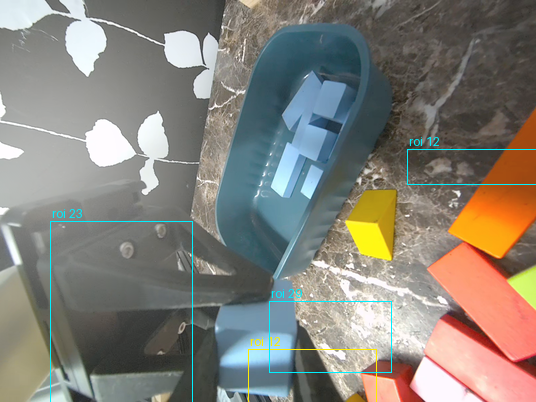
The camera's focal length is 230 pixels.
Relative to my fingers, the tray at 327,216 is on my right.
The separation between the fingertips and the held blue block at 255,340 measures 1.5 centimetres.
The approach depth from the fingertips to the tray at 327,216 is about 12.9 centimetres.
